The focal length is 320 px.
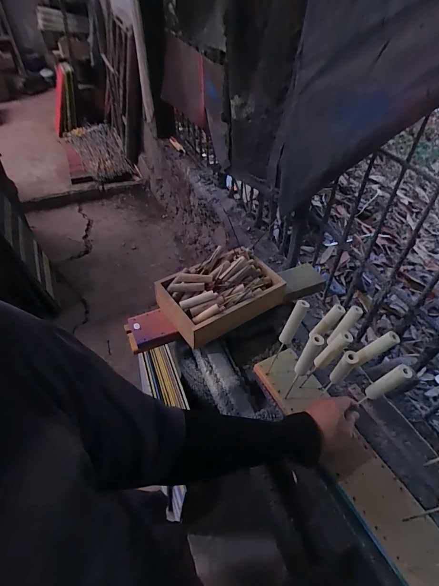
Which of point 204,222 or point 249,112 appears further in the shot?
point 204,222

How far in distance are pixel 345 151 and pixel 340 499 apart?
2.643 feet

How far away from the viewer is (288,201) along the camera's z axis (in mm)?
1199

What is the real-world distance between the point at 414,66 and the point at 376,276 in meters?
1.645

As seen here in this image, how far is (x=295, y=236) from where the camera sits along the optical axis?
4.761 feet

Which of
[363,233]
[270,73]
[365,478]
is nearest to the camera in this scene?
[365,478]

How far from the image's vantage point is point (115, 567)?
0.953ft

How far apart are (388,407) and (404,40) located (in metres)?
0.738

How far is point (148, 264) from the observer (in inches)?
88.82

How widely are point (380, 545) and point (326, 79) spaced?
3.256 ft

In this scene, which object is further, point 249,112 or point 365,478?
point 249,112

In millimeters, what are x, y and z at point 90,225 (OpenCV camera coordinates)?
(-1055, -552, 2629)

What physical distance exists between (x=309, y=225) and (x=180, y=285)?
2.440 feet

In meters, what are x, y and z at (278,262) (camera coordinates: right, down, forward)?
(0.299, -0.156, 1.633)

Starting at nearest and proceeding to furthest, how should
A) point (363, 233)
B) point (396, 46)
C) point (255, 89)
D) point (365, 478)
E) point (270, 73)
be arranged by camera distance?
point (365, 478), point (396, 46), point (270, 73), point (255, 89), point (363, 233)

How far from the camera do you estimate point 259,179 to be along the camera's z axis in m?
1.540

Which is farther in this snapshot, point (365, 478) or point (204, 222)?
point (204, 222)

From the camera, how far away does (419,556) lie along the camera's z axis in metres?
0.419

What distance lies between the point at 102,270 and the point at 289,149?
158.5 cm

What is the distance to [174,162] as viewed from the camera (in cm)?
246.0

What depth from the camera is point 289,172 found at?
1.133 metres

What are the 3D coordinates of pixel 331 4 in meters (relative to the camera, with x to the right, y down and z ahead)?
(0.271, -0.698, 0.777)

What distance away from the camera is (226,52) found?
1320 mm
